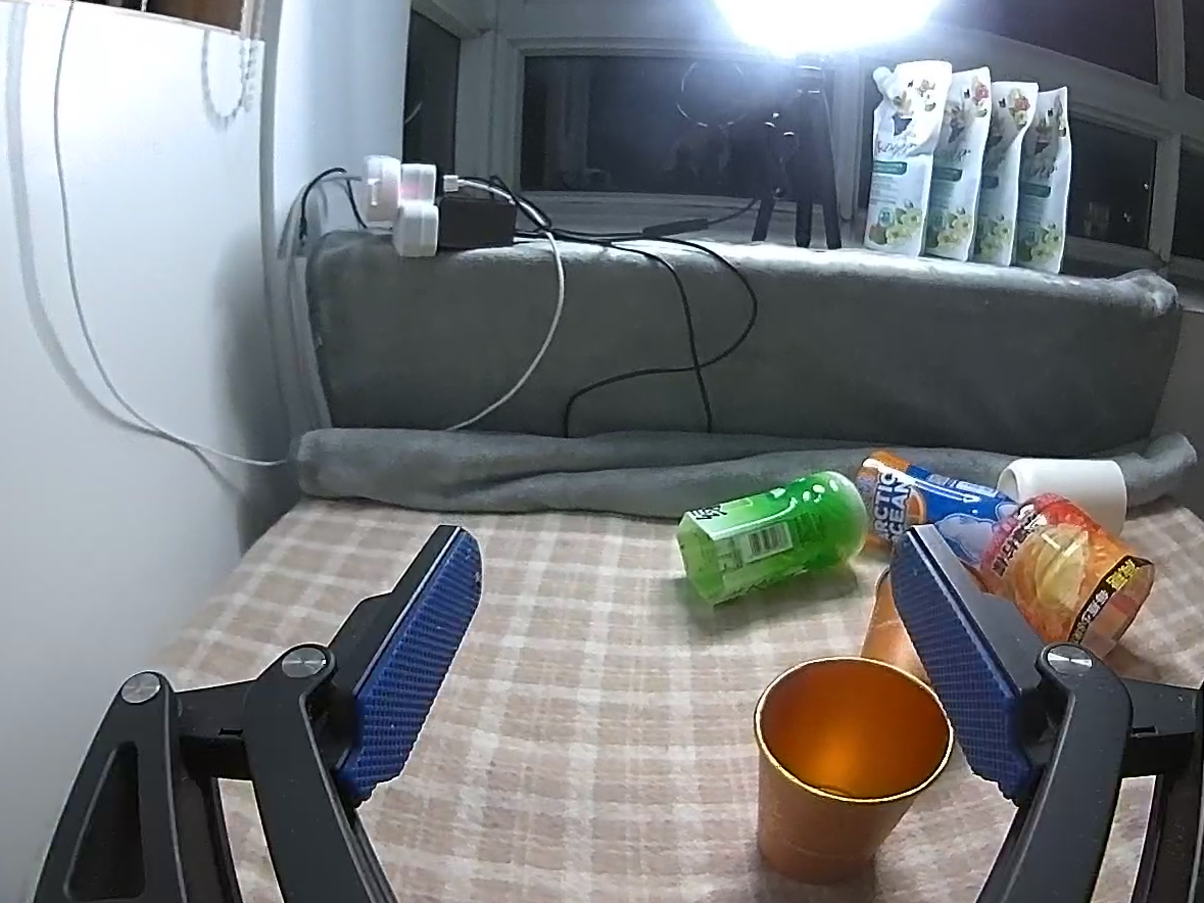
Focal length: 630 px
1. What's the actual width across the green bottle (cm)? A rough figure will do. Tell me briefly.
Around 6cm, I'd say.
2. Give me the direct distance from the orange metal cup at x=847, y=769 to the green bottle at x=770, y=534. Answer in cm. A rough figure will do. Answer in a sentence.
It's about 17cm.
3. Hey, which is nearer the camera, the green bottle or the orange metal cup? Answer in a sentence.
The orange metal cup is closest.
